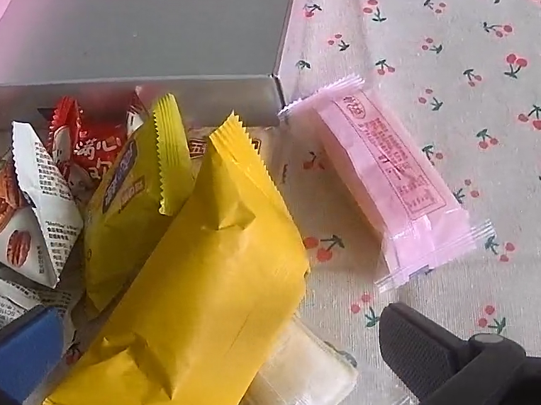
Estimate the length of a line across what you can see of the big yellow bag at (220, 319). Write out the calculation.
Actual size ~ 5.2 cm
Opposite edges: (141, 269), (270, 350)
Size in pixels = sqrt((270 - 141)**2 + (350 - 269)**2) = 152 px
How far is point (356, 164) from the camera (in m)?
0.209
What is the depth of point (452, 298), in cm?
19.7
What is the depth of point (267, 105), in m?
0.239
